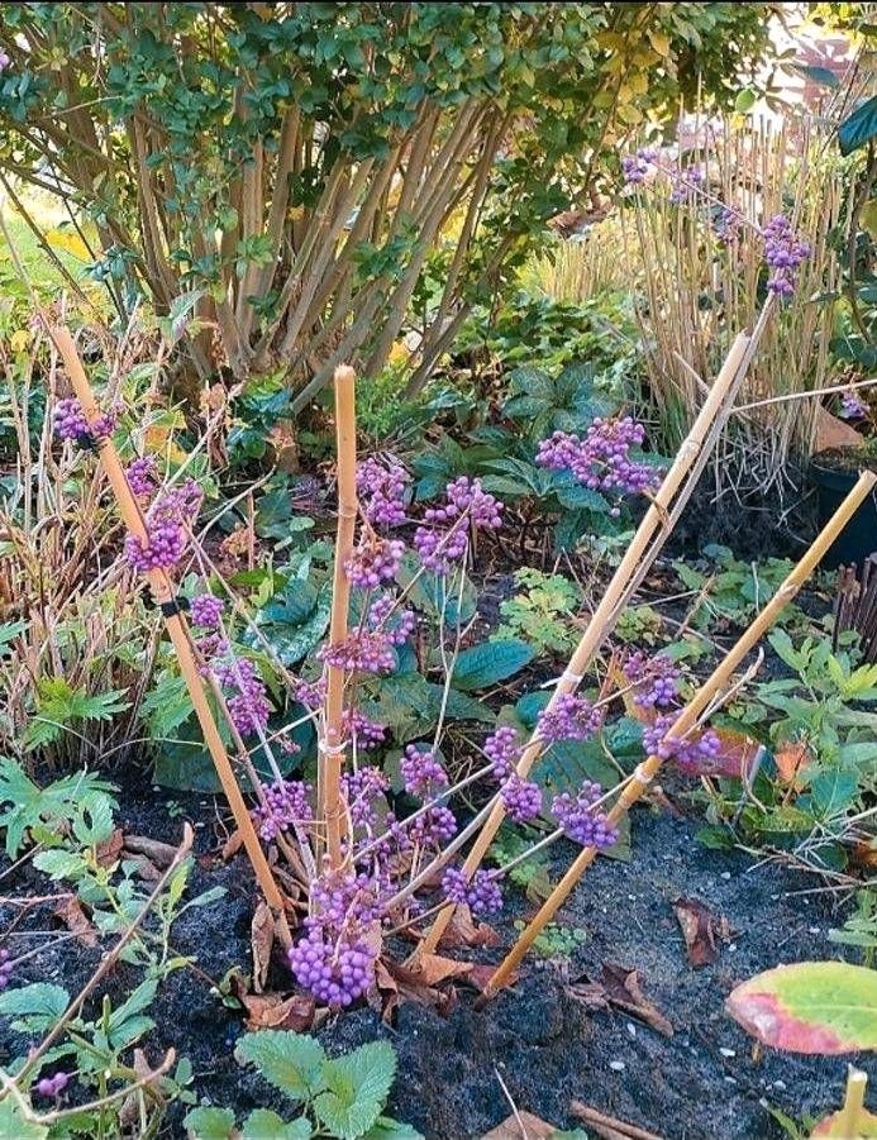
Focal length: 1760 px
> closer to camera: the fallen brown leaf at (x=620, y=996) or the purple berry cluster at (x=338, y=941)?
The purple berry cluster
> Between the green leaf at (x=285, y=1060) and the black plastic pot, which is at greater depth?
The black plastic pot
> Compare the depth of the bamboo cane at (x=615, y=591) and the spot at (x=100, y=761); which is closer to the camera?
The bamboo cane at (x=615, y=591)
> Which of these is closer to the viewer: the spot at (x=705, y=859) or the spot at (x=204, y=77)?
The spot at (x=705, y=859)
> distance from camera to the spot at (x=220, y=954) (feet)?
4.0 feet
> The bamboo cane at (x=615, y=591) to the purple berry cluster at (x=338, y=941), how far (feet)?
0.9 feet
